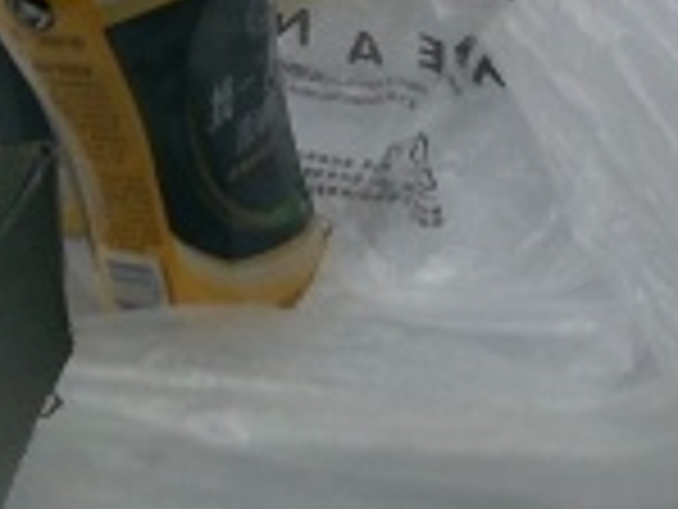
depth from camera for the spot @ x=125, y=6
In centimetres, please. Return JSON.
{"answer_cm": 16.0}
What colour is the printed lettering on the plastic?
The printed lettering is black.
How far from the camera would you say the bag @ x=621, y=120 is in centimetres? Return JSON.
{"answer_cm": 26.0}
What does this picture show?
A blurry close-up of a yellow container with a dark green label against a clear, whitish plastic bag with black print, with a dark object at the left edge.
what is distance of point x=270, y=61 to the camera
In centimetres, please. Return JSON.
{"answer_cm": 19.6}
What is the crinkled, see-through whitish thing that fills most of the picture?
A plastic bag
